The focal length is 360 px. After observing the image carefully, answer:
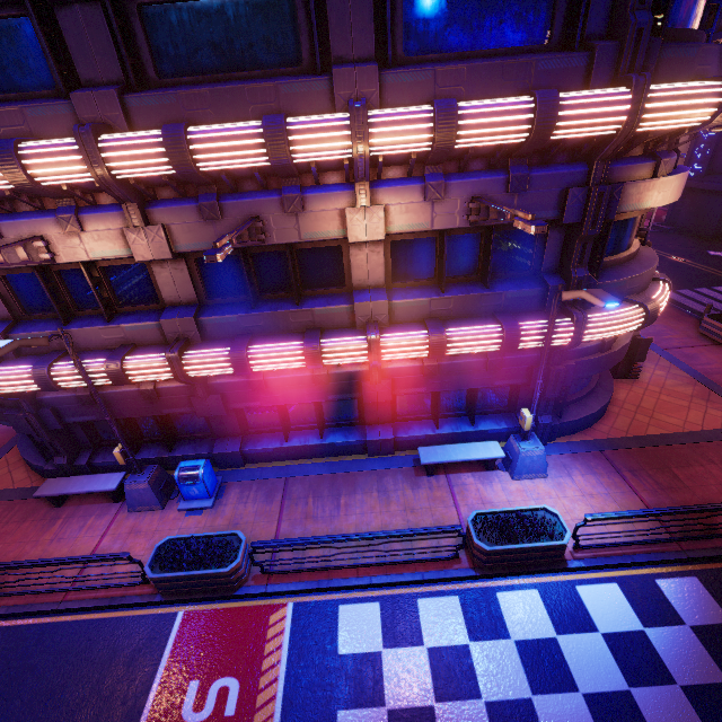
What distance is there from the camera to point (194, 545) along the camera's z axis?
29.1 feet

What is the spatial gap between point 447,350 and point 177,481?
8514 mm

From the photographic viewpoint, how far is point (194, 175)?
23.5 ft

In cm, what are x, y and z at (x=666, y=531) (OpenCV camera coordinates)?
(734, 411, 868)

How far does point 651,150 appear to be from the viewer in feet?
26.4

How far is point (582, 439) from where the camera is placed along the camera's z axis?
469 inches

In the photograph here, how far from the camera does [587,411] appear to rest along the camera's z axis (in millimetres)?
12055

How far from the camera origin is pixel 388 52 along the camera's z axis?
272 inches

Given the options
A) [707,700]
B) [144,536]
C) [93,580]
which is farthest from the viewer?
[144,536]

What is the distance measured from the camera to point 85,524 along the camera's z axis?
1059 centimetres

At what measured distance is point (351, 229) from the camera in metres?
8.29

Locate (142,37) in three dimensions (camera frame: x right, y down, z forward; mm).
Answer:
(-4216, -6243, 6973)

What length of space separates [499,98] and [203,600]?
12508mm

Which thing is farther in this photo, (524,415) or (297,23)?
(524,415)

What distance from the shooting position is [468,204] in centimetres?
819

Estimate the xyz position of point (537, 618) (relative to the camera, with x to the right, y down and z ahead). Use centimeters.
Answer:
(383, 559, 783)

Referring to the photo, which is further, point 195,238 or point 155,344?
point 155,344

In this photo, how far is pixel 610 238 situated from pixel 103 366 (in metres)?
13.6

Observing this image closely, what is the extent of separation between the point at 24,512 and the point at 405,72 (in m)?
15.8

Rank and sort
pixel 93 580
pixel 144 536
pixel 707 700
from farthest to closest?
1. pixel 144 536
2. pixel 93 580
3. pixel 707 700

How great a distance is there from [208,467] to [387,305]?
23.6 feet

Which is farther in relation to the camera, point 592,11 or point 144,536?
point 144,536

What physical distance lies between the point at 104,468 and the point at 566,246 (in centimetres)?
1542
